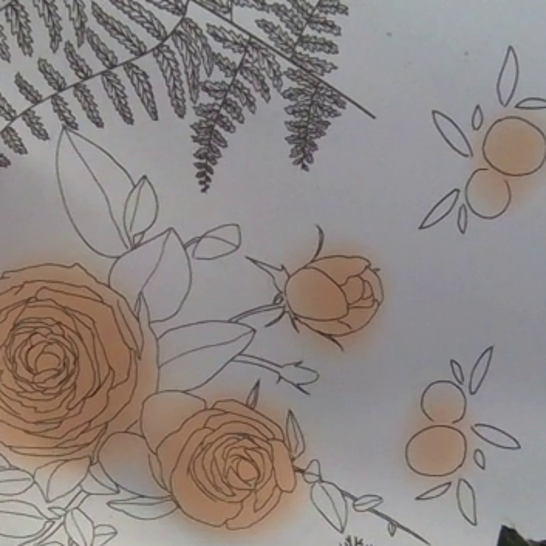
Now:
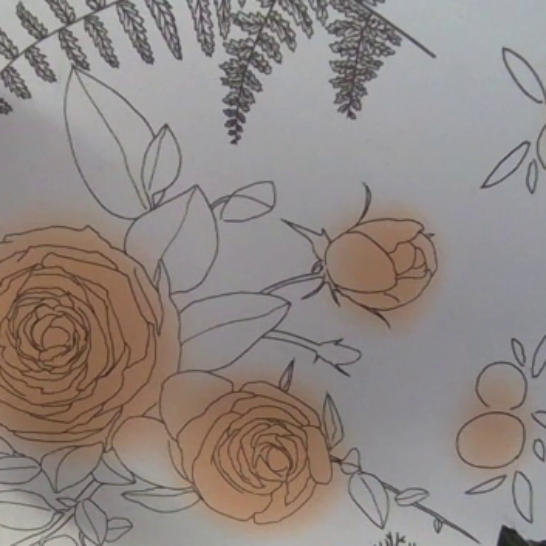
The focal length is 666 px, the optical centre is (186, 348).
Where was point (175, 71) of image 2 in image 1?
[152, 131]
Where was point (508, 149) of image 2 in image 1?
[440, 195]
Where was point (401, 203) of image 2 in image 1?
[350, 242]
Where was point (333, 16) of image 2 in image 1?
[287, 84]
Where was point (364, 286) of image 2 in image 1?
[320, 315]
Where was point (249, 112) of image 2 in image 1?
[217, 164]
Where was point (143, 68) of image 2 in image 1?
[124, 128]
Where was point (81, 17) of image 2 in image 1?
[70, 85]
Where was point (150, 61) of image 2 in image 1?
[131, 122]
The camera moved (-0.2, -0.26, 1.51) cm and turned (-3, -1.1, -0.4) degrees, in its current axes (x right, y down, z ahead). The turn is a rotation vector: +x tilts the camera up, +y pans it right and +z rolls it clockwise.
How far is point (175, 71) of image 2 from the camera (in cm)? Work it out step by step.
Match in image 1: (152, 131)
Lens distortion: small
Without the rotation = (152, 131) rotated by (3, 1.1, 0.4) degrees = (166, 92)
Parallax in y = 92 - 71 = 21 px
Pixels from centre = 92 - 348 = -256 px
Depth = (focal length * move down - pixels from centre * move ahead) / parallax = (666 * (-0.26) - (-256) * 1.51) / 21 = (-173.16 - (-386.56)) / 21 = 213.4 / 21 = 10.2 cm
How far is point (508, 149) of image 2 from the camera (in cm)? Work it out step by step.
Match in image 1: (440, 195)
Lens distortion: small
Without the rotation = (440, 195) rotated by (3, 1.1, 0.4) degrees = (460, 158)
Parallax in x = 460 - 508 = -48 px
Pixels from centre = 460 - 186 = 274 px
Depth = (focal length * move right - pixels from centre * move ahead) / parallax = (666 * (-0.2) - 274 * 1.51) / (-48) = (-133.2 - 413.74) / (-48) = -546.94 / (-48) = 11.4 cm
